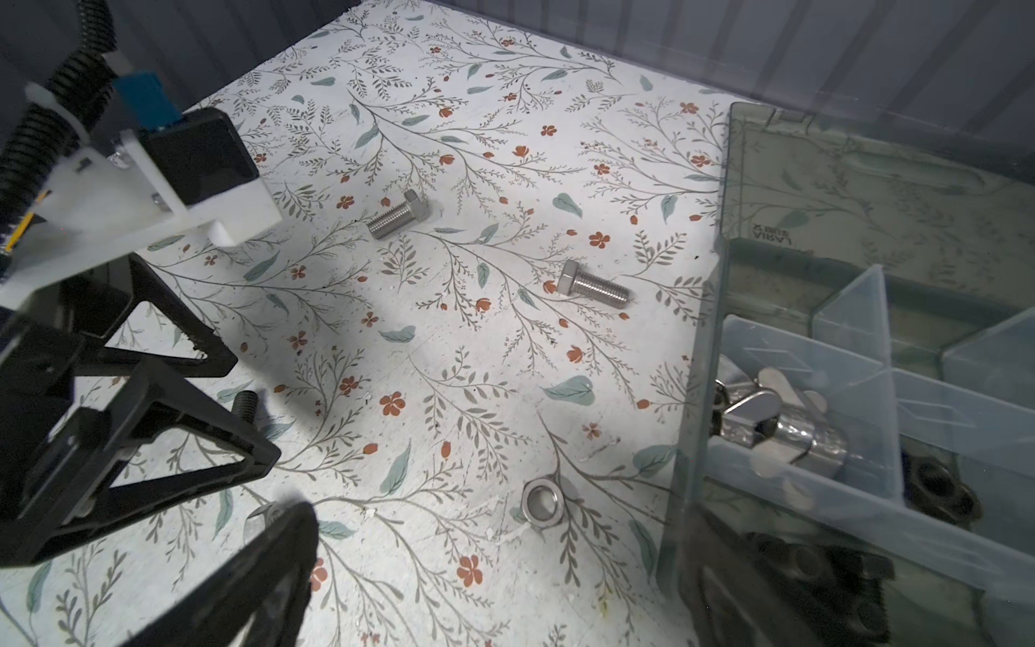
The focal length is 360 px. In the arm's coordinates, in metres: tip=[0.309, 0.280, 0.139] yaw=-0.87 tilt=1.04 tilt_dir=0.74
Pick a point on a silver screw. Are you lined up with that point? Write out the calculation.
Silver screw: at (577, 281)
Spot straight below the gripper: (509, 544)
Gap right in the image ≈ 0.054 m
Gap up in the image ≈ 0.152 m
Image right, in the arm's axes = (cos(yaw), sin(yaw)) = (cos(-0.87), sin(-0.87)) = (0.645, -0.764)
Image up, in the arm's axes = (-sin(yaw), cos(yaw)) = (0.764, 0.645)
Move = gap right · image right + gap up · image up = 0.054 · (0.645, -0.764) + 0.152 · (0.764, 0.645) = (0.151, 0.057) m
Goal = tip + move = (0.309, 0.280) + (0.151, 0.057) = (0.460, 0.337) m
Length of the move = √(0.151² + 0.057²) = 0.161 m
Lined up (within 0.02 m)? 0.161 ≥ 0.02, so no
